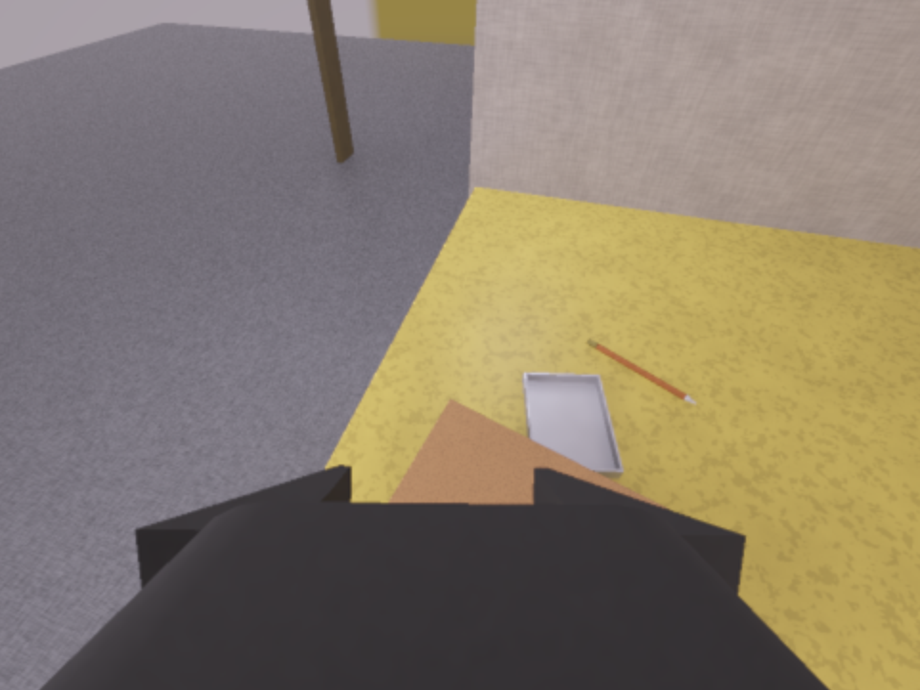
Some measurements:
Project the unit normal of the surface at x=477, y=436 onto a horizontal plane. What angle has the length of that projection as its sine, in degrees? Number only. 19
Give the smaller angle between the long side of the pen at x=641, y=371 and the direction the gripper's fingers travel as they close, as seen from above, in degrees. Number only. 44
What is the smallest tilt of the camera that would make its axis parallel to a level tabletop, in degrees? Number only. 46
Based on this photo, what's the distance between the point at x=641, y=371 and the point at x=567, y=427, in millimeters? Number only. 111
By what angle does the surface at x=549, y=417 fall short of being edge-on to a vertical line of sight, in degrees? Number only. 90
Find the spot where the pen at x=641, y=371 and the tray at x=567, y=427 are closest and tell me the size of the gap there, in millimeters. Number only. 40
